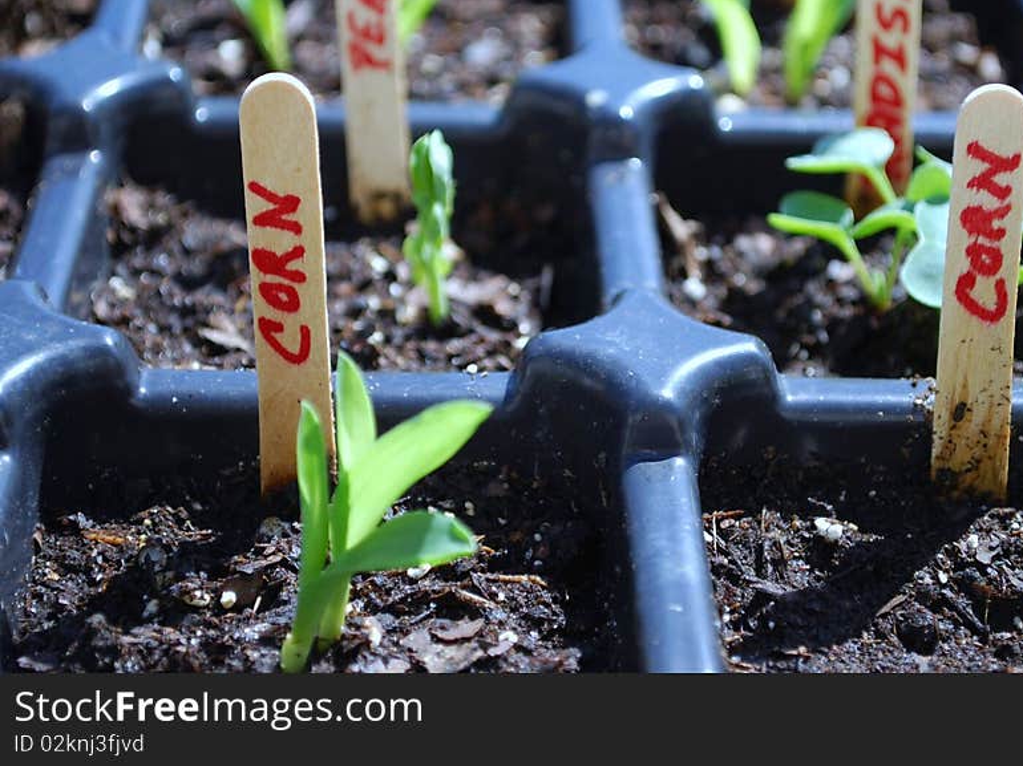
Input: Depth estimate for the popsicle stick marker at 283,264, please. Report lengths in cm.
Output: Estimated at 32.7 centimeters.
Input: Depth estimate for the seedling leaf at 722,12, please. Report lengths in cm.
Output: Estimated at 43.5 centimeters.
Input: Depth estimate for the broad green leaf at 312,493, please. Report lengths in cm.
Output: Estimated at 30.3 centimeters.
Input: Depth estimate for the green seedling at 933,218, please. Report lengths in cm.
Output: Estimated at 36.5 centimeters.
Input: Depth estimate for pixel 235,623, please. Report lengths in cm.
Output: Estimated at 32.6 centimeters.
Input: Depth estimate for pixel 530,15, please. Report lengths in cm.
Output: Estimated at 49.6 centimeters.
